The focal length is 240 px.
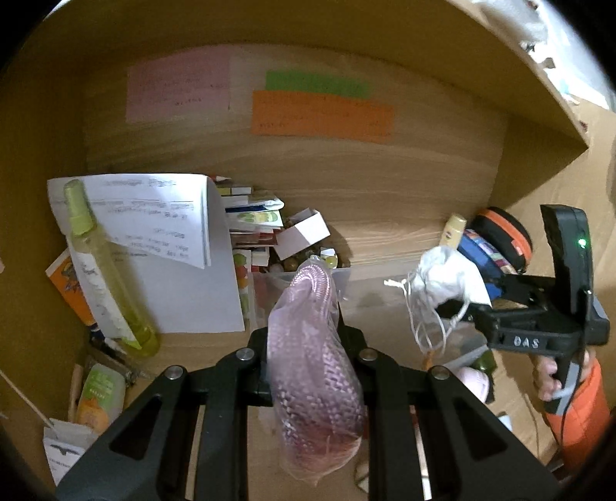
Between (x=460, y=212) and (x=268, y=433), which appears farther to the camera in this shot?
(x=460, y=212)

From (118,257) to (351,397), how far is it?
0.835 feet

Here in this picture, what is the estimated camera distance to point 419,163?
0.353 meters

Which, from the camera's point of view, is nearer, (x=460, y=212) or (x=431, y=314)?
(x=431, y=314)

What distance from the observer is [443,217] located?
1.416 ft

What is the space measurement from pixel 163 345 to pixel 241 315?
116mm

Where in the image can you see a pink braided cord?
(312,370)

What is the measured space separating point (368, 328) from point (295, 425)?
260mm

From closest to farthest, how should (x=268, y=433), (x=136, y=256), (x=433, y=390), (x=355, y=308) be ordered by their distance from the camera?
(x=433, y=390) < (x=268, y=433) < (x=136, y=256) < (x=355, y=308)

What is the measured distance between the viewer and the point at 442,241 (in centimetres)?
43.1

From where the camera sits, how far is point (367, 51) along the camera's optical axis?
0.220 m

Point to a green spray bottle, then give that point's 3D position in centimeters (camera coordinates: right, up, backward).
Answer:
(104,269), at (-18.7, -1.9, -15.7)

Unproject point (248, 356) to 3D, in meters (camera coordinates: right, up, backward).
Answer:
(-0.022, -0.041, -0.081)

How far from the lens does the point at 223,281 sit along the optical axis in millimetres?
235

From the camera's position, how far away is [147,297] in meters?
0.226

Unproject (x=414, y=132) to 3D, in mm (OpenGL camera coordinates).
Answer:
(173, 188, -320)

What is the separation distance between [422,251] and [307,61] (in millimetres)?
421

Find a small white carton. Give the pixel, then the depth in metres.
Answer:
(303, 234), 0.295 metres

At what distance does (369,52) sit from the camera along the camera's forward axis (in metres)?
0.223

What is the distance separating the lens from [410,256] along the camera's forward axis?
455 mm
